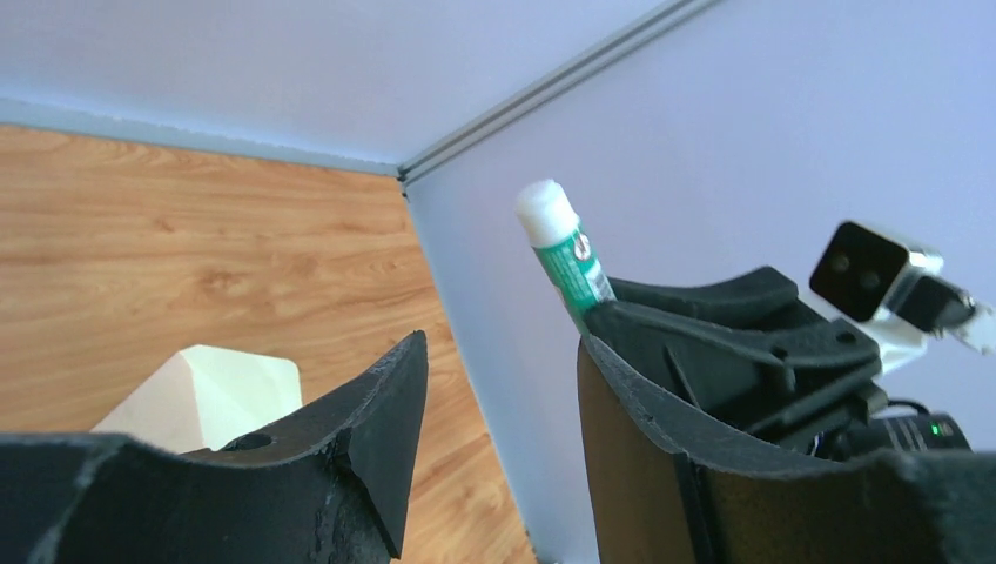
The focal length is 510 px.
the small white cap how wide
roughly 1.7cm

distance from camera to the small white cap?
roughly 16.7cm

